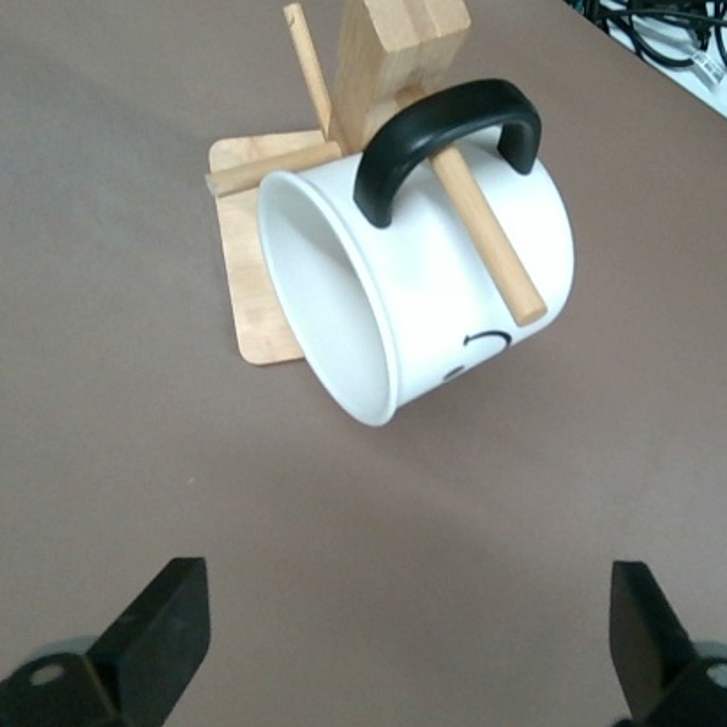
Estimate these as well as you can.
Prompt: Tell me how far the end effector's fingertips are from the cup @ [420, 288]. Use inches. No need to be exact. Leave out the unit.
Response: 4

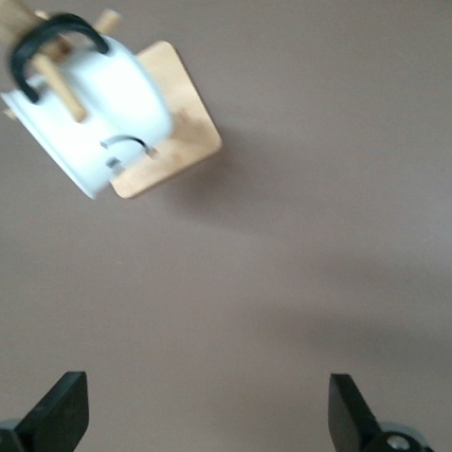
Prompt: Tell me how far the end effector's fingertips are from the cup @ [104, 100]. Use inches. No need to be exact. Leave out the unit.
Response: 8

